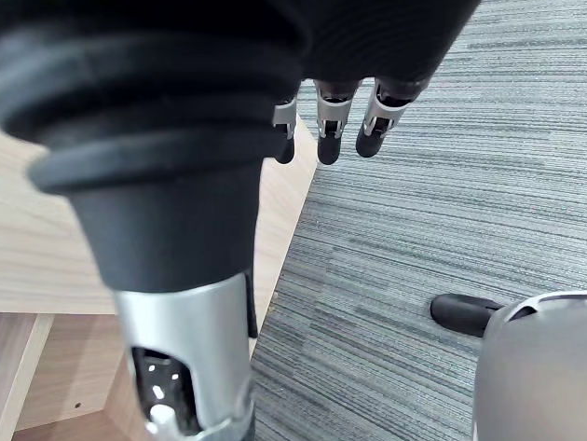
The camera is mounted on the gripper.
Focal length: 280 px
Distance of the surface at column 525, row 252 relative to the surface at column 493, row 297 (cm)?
approx 10.0 centimeters
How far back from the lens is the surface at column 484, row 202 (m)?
The depth is 0.559 meters.
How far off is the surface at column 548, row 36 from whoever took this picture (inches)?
23.5 inches or so.
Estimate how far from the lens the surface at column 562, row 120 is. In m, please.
It's 0.544 meters away.
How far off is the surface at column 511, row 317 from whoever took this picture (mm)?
192 millimeters or so.
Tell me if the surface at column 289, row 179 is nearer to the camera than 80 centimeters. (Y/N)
Y
